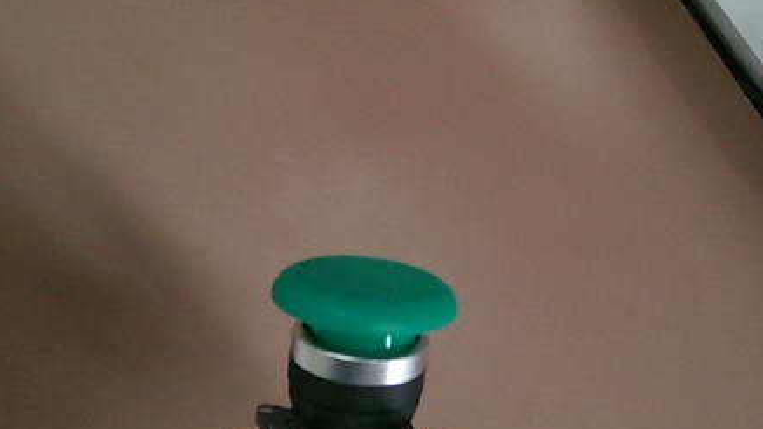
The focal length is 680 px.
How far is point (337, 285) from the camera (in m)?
0.14
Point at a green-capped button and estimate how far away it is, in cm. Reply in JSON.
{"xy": [364, 306], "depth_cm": 13.3}
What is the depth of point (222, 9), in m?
0.37
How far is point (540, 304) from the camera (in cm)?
42.1
